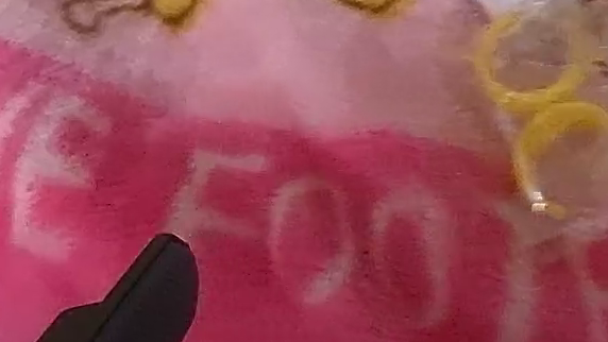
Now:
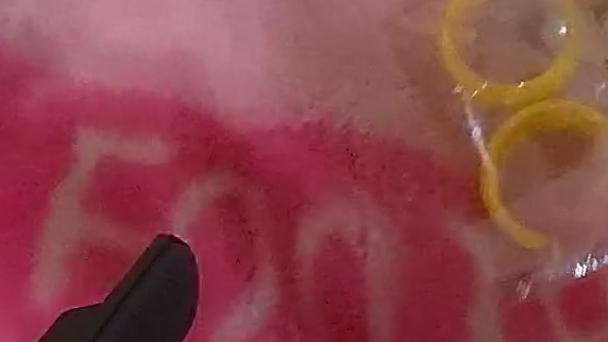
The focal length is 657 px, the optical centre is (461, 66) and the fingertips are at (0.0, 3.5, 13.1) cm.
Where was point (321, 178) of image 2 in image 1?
[387, 174]
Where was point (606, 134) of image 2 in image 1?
out of view
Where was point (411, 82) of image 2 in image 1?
[457, 99]
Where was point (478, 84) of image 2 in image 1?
[508, 94]
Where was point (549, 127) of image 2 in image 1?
[564, 123]
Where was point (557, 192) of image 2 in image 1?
[575, 174]
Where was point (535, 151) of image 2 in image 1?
[555, 142]
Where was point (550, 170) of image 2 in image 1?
[568, 156]
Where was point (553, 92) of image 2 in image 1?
[566, 95]
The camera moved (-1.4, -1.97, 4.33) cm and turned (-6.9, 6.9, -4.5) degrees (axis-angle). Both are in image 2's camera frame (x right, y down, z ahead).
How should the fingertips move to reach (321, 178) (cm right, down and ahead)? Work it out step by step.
Match in image 1: (387, 174)
Lens distortion: small
Corrected for the turn = (387, 174) rotated by (6.9, -6.9, 4.5) degrees = (301, 86)
Parallax in y = 86 − 178 = -92 px
Pixels from centre = 86 − 66 = 20 px
Depth = (focal length × move down − pixels from centre × move ahead) ÷ parallax = (657 × (-1.97) − 20 × 4.33) ÷ (-92) = (-1294.29 − 86.6) ÷ (-92) = -1380.89 ÷ (-92) = 15.0 cm
Right of the camera ≈ -3.3 cm
Down from the camera ≈ 2.7 cm
From the fingertips = (right, down, depth) − fingertips = (-3.3, 2.7, 15.0) − (0.0, 3.5, 13.1) = (-3.3, -0.8, 1.9) cm
Between the fingers? no
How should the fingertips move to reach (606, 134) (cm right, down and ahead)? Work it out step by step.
Match in image 1: out of view, so can't triangulate
Estimated depth ≈ 14.8 cm
Right of the camera = (x − centre x) × depth ÷ focal length = (606 − 461) × 14.8 ÷ 657 = 3.3 cm
Down from the camera = (y − centre y) × depth ÷ focal length = (134 − 66) × 14.8 ÷ 657 = 1.5 cm
From the fingertips = (right, down, depth) − fingertips = (3.3, 1.5, 14.8) − (0.0, 3.5, 13.1) = (3.3, -2.0, 1.7) cm
Between the fingers? no
